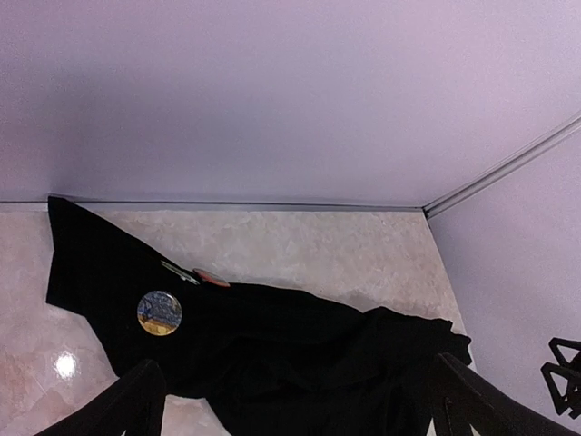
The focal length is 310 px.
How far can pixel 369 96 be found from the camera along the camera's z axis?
29.5cm

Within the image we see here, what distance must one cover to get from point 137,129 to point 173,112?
1.44 inches

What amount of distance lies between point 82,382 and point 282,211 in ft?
1.112

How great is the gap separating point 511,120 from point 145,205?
55.6 centimetres

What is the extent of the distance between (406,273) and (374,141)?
307 millimetres

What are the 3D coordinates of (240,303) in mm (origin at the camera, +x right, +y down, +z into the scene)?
(-52, 94, 325)

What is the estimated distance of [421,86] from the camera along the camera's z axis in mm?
297

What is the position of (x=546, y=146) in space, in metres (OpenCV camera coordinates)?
(0.573, -0.152, 0.533)

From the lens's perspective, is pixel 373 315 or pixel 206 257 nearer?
pixel 206 257

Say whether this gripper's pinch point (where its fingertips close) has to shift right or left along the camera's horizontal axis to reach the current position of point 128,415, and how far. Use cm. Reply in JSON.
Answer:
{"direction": "left", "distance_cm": 4.6}

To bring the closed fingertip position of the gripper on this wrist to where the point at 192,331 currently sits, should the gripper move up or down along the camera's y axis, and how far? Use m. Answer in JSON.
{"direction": "down", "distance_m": 0.059}

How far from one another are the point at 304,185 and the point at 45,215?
335 mm

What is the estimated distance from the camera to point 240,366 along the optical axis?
28.6 centimetres

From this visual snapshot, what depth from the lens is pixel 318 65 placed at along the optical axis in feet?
0.783

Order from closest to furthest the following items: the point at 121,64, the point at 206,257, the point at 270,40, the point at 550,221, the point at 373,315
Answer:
the point at 121,64
the point at 270,40
the point at 206,257
the point at 373,315
the point at 550,221

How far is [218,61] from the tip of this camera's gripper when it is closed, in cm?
20.6

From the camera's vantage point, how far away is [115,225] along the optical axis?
30.5 centimetres

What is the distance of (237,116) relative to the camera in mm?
273

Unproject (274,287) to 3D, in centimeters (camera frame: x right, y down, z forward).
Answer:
(-1.7, 8.7, 37.6)

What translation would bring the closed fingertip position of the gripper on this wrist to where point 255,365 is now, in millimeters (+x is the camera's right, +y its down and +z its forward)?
(-34, 97, 199)

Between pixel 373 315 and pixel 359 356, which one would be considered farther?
pixel 373 315

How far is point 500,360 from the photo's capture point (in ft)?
2.023

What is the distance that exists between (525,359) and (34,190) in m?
0.967

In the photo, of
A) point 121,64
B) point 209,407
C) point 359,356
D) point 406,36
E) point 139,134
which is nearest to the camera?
point 121,64

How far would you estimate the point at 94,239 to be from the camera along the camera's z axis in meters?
0.266

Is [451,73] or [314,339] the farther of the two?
[314,339]

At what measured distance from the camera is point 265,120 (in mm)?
289
